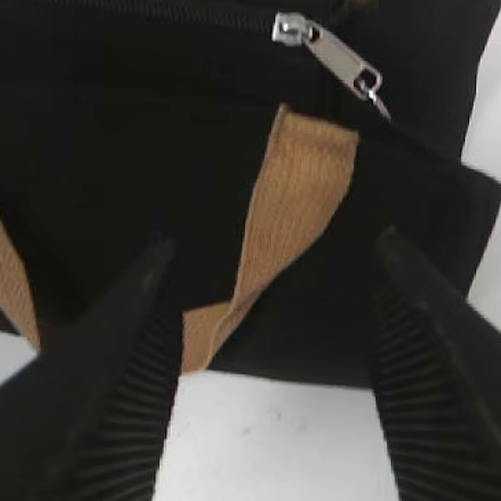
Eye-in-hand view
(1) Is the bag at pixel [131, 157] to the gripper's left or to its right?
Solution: left
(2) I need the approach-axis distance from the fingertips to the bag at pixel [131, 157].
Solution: 0.084 m
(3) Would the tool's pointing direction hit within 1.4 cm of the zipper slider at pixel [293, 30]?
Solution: no
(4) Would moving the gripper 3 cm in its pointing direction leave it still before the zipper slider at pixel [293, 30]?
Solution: yes
